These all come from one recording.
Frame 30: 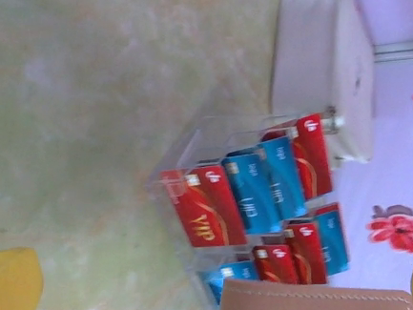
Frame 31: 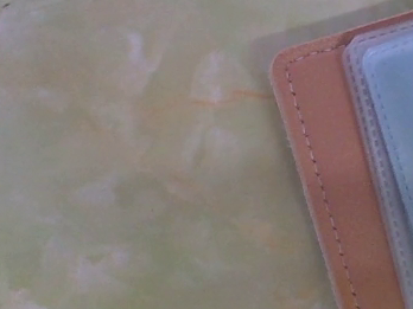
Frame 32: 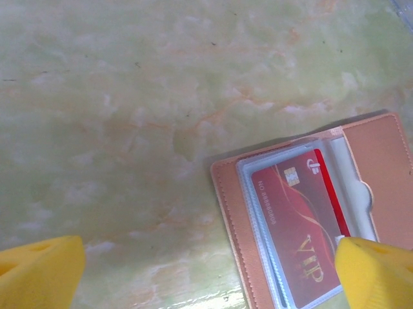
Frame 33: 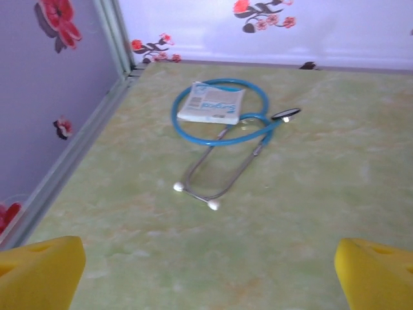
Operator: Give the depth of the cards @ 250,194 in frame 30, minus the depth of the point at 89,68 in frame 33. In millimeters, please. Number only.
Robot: -166
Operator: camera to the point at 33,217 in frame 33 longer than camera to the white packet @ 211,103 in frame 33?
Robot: No
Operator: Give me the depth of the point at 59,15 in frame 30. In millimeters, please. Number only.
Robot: 229
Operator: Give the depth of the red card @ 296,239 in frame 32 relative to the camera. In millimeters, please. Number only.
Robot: 159
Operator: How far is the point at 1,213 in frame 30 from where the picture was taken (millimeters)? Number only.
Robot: 205
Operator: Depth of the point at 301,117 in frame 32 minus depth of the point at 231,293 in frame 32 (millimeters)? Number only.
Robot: 31
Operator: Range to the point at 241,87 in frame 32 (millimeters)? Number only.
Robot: 171
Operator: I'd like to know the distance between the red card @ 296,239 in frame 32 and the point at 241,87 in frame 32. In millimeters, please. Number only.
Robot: 105
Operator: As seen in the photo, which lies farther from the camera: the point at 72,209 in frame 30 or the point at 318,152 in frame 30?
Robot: point at 318,152 in frame 30
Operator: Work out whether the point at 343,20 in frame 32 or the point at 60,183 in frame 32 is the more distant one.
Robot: point at 343,20 in frame 32
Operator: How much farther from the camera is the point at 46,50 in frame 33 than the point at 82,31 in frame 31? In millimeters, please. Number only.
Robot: 276
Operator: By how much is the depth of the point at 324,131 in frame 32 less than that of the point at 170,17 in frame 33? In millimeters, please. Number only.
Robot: 326
